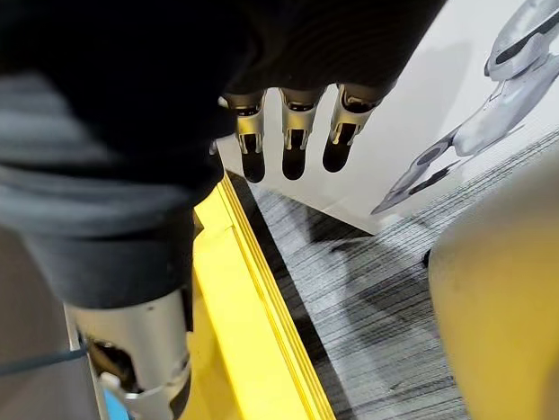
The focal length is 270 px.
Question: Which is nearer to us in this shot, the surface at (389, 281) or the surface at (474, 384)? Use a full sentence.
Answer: For the surface at (389, 281) versus the surface at (474, 384), closer to the camera is the surface at (474, 384).

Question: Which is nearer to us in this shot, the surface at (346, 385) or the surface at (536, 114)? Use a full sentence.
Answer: For the surface at (346, 385) versus the surface at (536, 114), closer to the camera is the surface at (536, 114).

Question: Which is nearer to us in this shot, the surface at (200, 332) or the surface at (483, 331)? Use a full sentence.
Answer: For the surface at (200, 332) versus the surface at (483, 331), closer to the camera is the surface at (483, 331).

